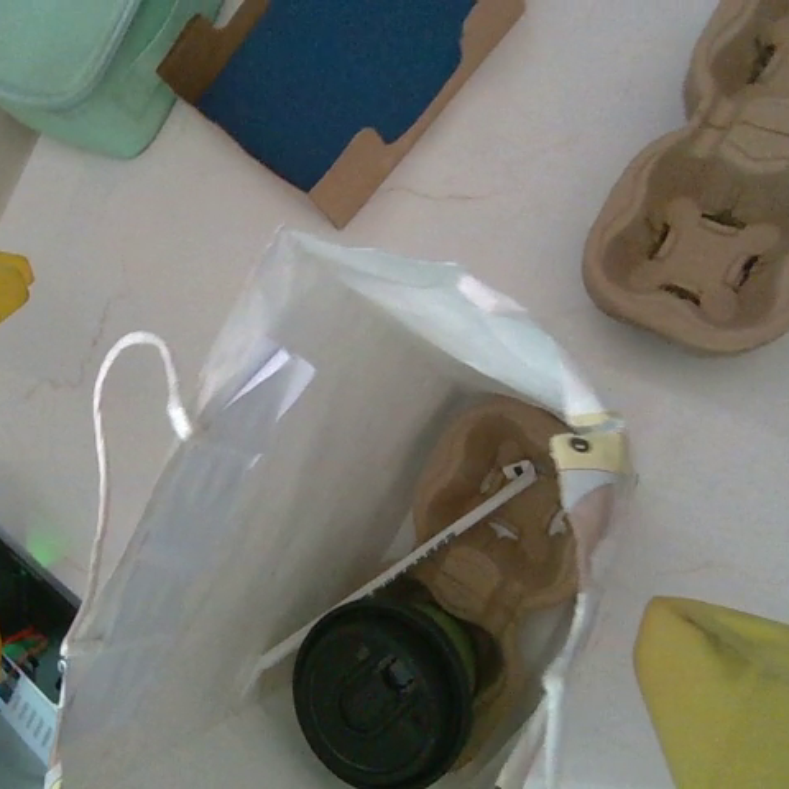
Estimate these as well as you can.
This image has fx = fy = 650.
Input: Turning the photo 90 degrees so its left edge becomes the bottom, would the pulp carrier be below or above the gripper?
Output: above
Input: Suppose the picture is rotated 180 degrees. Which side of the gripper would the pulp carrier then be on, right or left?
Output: left
